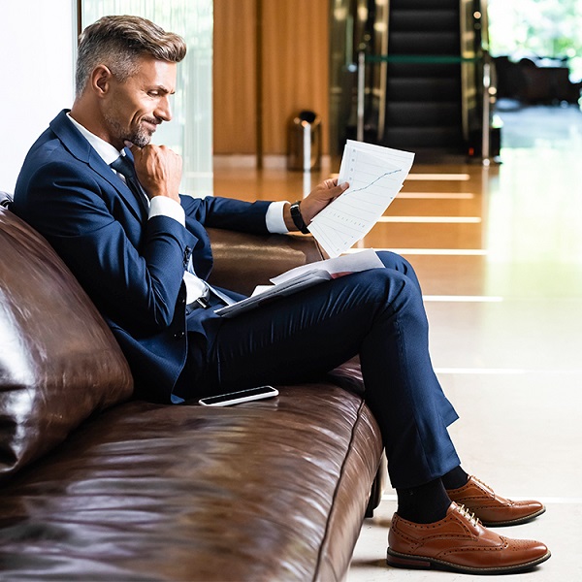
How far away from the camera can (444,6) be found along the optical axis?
84.4 ft

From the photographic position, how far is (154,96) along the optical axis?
4.66m

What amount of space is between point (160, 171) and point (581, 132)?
28.6 meters

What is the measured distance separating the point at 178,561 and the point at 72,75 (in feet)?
13.5

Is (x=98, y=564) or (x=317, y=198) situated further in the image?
(x=317, y=198)

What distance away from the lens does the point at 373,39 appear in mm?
24855

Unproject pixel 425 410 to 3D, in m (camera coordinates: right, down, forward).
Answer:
(0.30, 0.27, 4.27)

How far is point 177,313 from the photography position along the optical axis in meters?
4.49

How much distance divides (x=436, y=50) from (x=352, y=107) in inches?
66.1

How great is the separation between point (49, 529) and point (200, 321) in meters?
1.85

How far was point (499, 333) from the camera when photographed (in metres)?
8.52

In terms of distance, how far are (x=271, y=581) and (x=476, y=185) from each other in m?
15.8

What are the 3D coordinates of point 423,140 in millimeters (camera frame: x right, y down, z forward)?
(1720, -1960, 24659)

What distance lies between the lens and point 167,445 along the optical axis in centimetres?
355

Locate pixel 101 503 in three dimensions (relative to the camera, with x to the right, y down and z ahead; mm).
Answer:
(-304, 341, 3044)

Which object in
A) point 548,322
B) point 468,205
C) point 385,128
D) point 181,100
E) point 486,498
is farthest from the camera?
point 385,128

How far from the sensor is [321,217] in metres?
5.41

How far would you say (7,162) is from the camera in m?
5.60

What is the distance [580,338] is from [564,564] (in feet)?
13.1

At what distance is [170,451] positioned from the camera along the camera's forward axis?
11.4 ft

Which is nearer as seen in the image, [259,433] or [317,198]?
[259,433]

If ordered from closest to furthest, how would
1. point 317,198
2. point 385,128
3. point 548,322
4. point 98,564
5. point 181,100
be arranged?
point 98,564 < point 317,198 < point 548,322 < point 181,100 < point 385,128

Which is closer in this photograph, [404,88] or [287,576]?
[287,576]
